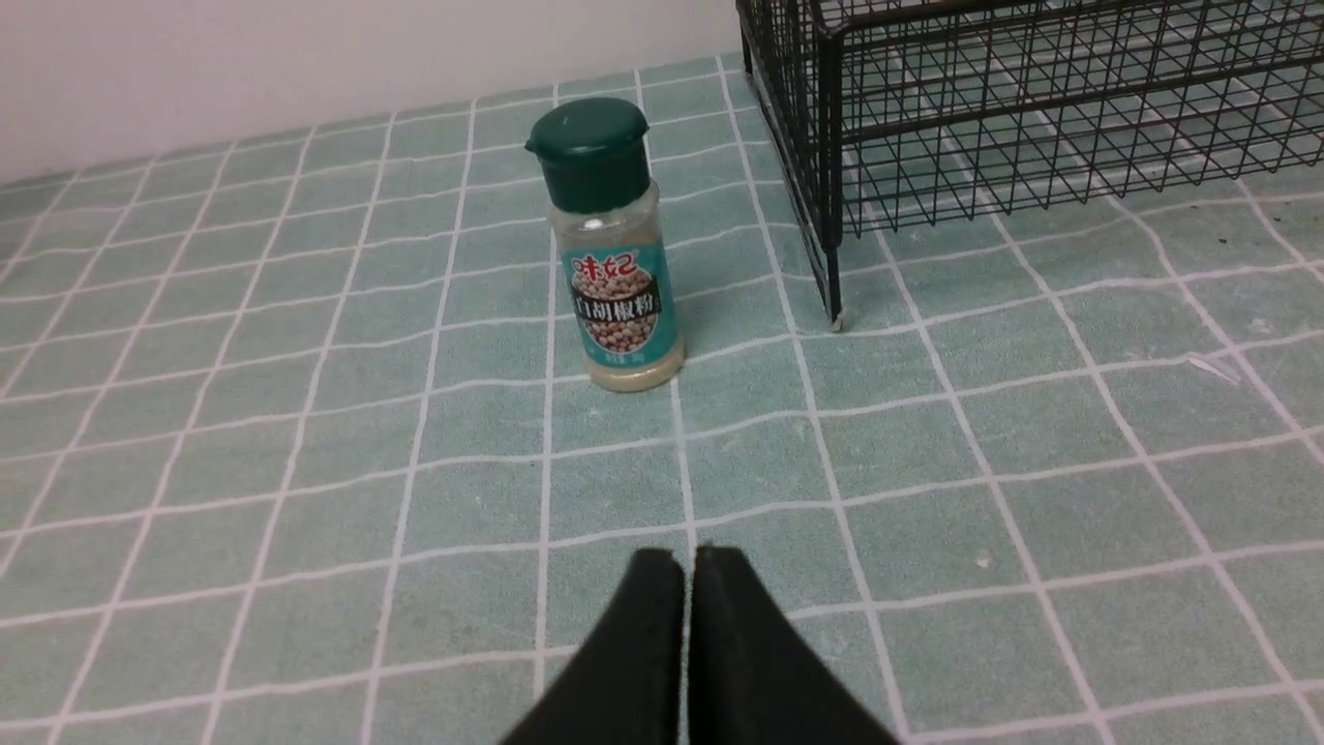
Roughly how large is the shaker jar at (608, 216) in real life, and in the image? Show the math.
Actual size ≈ 10.5 cm
Edges: (577, 99), (654, 387)
Apparent size = √((654 - 577)² + (387 - 99)²) = 298 px
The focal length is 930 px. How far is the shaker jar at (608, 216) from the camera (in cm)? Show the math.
Depth = focal length · actual size / apparent size = 930 · 10.5 / 298 = 32.8 cm
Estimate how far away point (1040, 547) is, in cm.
27.5
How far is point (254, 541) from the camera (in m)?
0.313
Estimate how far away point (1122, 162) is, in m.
0.416
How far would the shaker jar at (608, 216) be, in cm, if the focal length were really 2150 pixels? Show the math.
Depth = focal length · actual size / apparent size = 2150 · 10.5 / 298 = 75.8 cm
